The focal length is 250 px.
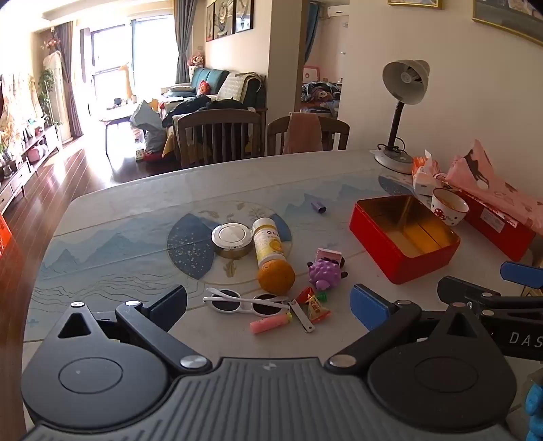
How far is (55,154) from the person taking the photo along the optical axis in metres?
2.86

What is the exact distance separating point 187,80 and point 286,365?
502.1 centimetres

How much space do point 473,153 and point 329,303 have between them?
0.59 meters

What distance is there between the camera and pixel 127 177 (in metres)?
2.31

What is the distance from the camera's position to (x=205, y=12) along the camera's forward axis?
3.08 m

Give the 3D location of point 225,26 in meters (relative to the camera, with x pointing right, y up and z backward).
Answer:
(-0.563, 2.576, -2.490)

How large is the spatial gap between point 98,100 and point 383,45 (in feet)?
14.86

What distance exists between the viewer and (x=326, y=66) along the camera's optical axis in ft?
13.88

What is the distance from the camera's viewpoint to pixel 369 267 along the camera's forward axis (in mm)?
433

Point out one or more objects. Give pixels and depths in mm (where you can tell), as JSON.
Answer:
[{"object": "desk lamp", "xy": [400, 111]}, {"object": "pink tube", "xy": [270, 322], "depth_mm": 327}, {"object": "small purple cap", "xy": [319, 207], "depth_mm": 554}, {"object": "orange cap", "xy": [276, 277], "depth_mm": 354}, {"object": "round silver tin", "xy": [232, 240], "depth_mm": 439}, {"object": "open red tin", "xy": [406, 233], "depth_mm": 524}]

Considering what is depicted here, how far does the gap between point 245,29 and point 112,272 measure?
8.918 feet

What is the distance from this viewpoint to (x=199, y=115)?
3.949 feet

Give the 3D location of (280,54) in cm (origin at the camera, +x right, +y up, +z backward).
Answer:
(9.8, 149.9, -185.7)

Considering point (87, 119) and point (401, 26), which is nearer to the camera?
point (401, 26)

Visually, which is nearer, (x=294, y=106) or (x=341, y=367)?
(x=341, y=367)

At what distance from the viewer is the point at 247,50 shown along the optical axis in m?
2.18

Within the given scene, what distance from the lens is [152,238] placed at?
18.44 inches

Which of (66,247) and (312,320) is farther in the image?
(66,247)
